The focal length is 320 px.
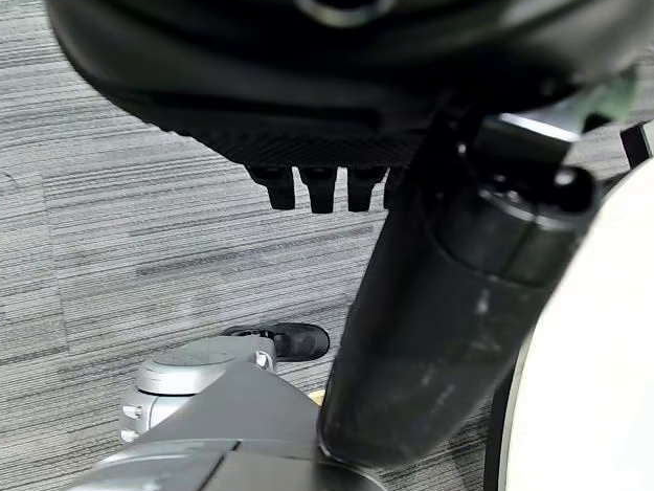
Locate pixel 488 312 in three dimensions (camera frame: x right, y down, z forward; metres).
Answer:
(0.028, 0.012, 0.054)

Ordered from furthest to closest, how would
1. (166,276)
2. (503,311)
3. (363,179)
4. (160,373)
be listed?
(166,276), (160,373), (363,179), (503,311)

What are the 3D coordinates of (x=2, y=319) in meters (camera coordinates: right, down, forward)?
(-0.548, 0.126, 0.554)

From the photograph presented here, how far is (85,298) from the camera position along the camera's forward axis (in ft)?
1.883

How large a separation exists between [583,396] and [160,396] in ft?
1.153

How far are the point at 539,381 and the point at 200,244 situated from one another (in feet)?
1.832

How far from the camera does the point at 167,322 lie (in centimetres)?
58.1

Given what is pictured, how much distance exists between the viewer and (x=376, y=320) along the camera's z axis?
0.066 metres

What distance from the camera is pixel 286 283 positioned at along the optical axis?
2.022ft

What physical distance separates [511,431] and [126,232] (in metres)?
0.647

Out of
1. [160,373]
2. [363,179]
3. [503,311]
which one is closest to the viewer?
[503,311]

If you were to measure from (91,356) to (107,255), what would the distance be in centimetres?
17.5

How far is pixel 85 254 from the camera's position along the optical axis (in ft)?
1.919

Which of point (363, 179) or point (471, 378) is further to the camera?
point (363, 179)

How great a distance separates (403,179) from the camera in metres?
0.061

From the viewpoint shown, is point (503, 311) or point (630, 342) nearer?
point (503, 311)

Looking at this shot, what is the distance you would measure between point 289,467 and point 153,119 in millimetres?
103

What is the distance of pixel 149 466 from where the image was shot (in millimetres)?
98

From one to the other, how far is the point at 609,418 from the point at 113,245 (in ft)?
2.395

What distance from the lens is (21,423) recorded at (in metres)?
0.535

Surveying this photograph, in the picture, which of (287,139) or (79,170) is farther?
(79,170)

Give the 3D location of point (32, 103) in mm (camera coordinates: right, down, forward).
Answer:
(-544, -263, 619)

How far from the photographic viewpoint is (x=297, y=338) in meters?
0.558
